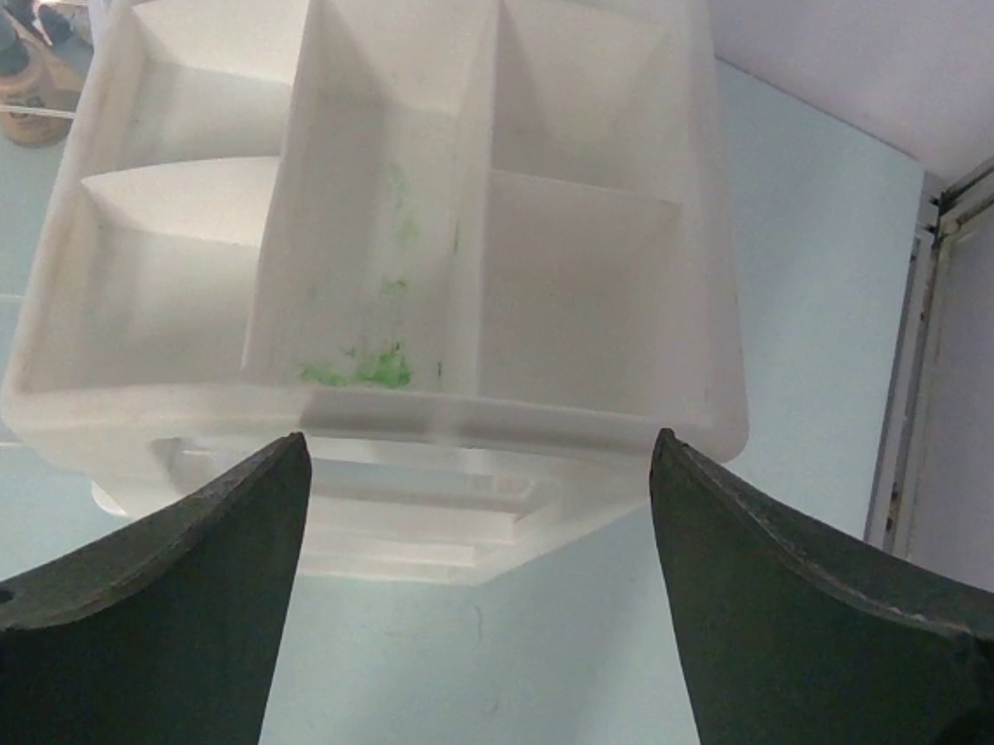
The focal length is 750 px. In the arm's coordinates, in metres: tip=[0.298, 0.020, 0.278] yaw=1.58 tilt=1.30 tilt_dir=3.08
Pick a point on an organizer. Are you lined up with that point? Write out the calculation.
Organizer: at (174, 401)
Spot straight below the gripper: (471, 460)
Error right in the picture ≈ -0.062 m
Error up in the picture ≈ 0.013 m
Picture right, in the arm's axes = (cos(yaw), sin(yaw)) = (cos(1.58), sin(1.58)) = (-0.009, 1.000)
Picture up, in the arm's axes = (-sin(yaw), cos(yaw)) = (-1.000, -0.009)
Move = error right × picture right + error up × picture up = -0.062 × (-0.009, 1.000) + 0.013 × (-1.000, -0.009) = (-0.012, -0.062) m
New position = tip + move = (0.298, 0.020) + (-0.012, -0.062) = (0.286, -0.042) m
Length of the move = √((-0.012)² + (-0.062)²) = 0.063 m
Lined up (within 0.02 m)? 0.063 ≥ 0.02, so no
